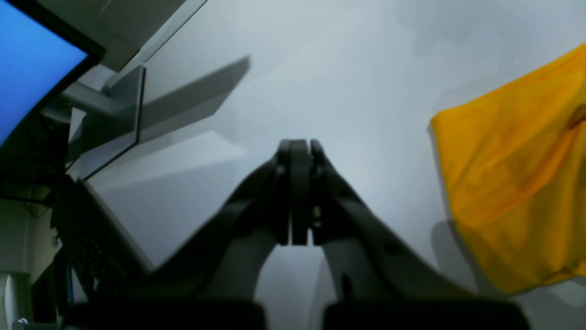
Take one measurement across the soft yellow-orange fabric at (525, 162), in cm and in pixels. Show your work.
Real span ≈ 15.4 cm
Edges: (508, 83), (552, 283)
Span in the image = sqrt((552 - 508)^2 + (283 - 83)^2) = 205 px
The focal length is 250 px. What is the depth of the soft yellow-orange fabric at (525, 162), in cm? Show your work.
Distance from the camera = focal length * real span / span in the image = 250 * 15.4 / 205 = 18.8 cm
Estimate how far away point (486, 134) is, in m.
0.202
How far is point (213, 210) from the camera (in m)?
0.365
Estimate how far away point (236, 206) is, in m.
0.075
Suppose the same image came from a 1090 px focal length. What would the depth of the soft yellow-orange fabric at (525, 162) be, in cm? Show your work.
Distance from the camera = focal length * real span / span in the image = 1090 * 15.4 / 205 = 81.9 cm
